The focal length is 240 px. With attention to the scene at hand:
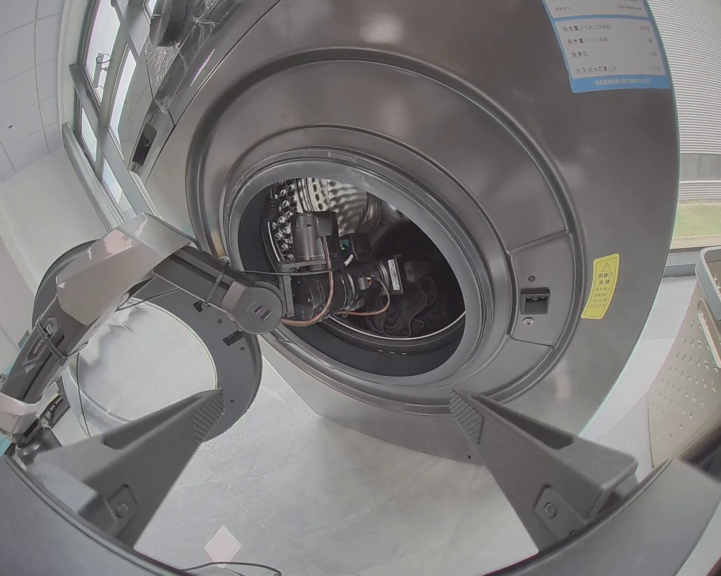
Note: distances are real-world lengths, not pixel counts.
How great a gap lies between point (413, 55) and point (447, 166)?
6.6cm

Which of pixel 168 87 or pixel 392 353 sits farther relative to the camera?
pixel 392 353

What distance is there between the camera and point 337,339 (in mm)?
408

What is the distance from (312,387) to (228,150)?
0.46m

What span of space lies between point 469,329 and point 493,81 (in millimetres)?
186

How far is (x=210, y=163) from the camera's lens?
0.20 metres

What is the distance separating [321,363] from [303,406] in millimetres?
419

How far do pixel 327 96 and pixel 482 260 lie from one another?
15.2 cm

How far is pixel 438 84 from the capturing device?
9.9 cm

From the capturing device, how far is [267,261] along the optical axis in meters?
0.36

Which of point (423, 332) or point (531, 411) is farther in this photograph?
point (423, 332)

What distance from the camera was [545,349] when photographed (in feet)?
0.60

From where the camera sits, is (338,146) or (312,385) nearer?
(338,146)

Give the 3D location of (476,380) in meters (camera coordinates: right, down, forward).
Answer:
(0.130, 0.103, 0.251)

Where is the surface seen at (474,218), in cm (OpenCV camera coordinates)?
(7.6, -4.5, 14.9)

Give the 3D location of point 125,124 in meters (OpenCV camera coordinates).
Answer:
(-0.336, -0.237, 0.203)

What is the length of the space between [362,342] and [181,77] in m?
0.42

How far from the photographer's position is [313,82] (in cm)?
12.1

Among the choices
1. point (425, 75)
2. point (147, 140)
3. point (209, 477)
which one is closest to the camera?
point (425, 75)

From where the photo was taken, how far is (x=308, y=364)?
432 millimetres

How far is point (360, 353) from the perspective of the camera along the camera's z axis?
0.39 m

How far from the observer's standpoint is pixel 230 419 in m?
0.41

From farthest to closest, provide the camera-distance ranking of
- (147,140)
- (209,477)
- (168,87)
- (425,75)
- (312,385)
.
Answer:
1. (209,477)
2. (312,385)
3. (147,140)
4. (168,87)
5. (425,75)
